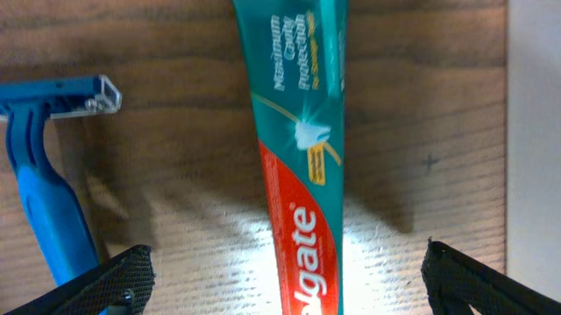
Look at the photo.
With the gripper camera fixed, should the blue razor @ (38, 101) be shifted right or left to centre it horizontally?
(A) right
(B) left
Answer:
A
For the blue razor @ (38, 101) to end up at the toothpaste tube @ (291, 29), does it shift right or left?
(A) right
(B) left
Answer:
A
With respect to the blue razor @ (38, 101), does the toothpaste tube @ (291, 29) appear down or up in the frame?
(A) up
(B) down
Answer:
A
